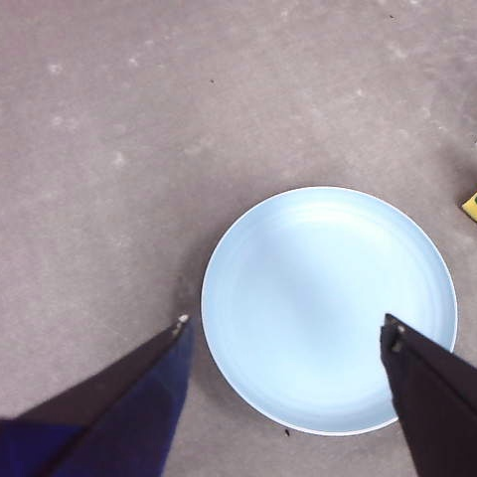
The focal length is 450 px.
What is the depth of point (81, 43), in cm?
50.6
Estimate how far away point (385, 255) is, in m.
0.39
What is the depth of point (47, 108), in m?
0.47
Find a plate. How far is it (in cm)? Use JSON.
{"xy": [305, 275], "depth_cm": 38.5}
